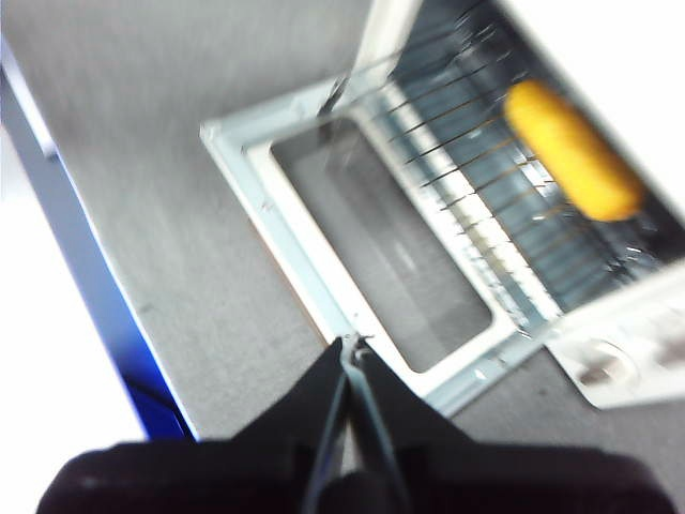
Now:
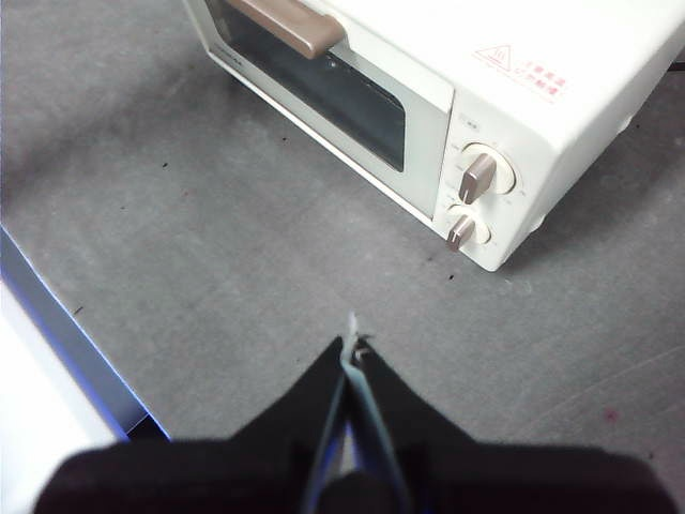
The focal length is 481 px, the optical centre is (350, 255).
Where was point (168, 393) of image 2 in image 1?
hidden
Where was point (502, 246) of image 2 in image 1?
[642, 398]
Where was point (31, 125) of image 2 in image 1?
[129, 71]
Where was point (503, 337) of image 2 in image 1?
hidden
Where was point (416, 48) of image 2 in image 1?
out of view
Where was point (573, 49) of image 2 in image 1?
out of view
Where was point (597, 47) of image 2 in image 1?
out of view
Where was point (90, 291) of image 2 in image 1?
[164, 291]
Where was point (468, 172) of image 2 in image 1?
out of view
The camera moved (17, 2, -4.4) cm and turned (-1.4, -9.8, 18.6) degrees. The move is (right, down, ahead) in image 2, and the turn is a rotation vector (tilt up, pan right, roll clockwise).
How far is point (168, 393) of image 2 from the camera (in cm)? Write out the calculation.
Same point in image 1: hidden, so can't triangulate
Depth by eye ≈ 39.8 cm
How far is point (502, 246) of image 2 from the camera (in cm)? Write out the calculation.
Same point in image 1: (642, 398)
Lens distortion: small
Corrected for the turn = (642, 398) rotated by (1.4, 9.8, -18.6) degrees = (801, 276)
Parallax in x = 801 - 502 = 299 px
Pixels from centre = 801 - 350 = 451 px
Depth = (focal length × move right - pixels from centre × move ahead) / parallax = (481 × 17 - 451 × (-4.4)) / 299 = (8177 - (-1984.4)) / 299 = 10161.4 / 299 = 34.0 cm
